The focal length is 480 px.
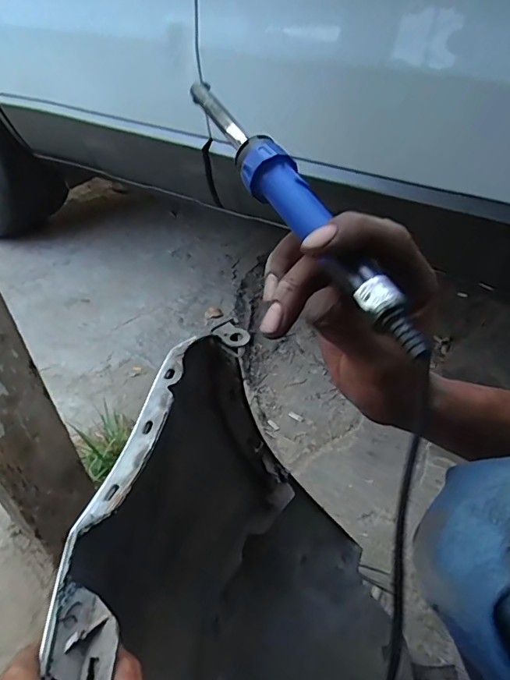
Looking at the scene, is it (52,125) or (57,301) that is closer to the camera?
(52,125)

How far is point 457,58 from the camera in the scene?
0.468 meters

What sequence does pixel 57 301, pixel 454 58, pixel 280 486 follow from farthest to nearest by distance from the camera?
pixel 57 301 > pixel 280 486 > pixel 454 58

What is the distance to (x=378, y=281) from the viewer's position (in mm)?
197

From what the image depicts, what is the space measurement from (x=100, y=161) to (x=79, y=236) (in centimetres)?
53.0

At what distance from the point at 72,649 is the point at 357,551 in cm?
50.1

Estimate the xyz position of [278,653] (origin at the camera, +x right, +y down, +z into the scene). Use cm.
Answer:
(2.8, 38.0, 58.0)

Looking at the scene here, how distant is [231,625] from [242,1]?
0.784m

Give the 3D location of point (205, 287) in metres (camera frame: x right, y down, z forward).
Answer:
(-0.121, -0.129, 1.173)

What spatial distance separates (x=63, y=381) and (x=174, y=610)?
1.962 feet

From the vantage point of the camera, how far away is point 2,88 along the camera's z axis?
1045mm

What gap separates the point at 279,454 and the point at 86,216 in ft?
3.927

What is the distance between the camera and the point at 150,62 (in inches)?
31.31

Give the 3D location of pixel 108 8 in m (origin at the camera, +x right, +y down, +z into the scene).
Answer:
(-0.247, -0.556, 0.804)

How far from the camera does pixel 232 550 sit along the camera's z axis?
0.538 m

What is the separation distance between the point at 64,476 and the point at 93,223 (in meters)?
1.142

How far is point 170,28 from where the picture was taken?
72.9 cm

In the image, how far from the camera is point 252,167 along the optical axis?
0.247 m

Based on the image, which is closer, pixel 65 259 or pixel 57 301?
pixel 57 301

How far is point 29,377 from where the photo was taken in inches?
21.61

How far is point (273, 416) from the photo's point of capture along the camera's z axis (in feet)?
3.080

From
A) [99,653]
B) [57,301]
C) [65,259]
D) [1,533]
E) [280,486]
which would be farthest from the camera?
[65,259]

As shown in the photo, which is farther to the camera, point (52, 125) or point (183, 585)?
point (52, 125)
